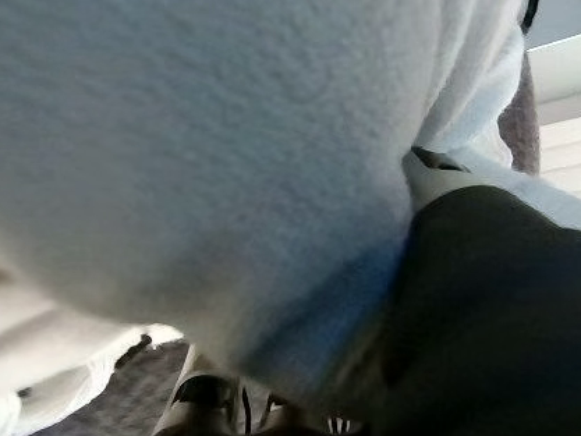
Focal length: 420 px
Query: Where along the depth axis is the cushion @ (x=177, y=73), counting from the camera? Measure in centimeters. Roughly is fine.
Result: ~5 centimeters
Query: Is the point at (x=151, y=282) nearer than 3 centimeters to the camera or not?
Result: no
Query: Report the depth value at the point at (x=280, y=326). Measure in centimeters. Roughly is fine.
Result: ~7 centimeters
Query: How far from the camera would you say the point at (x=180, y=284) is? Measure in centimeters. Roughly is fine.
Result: ~7 centimeters
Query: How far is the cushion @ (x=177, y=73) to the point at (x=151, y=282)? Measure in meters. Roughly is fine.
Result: ~0.03 meters
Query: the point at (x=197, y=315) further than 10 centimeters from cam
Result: no
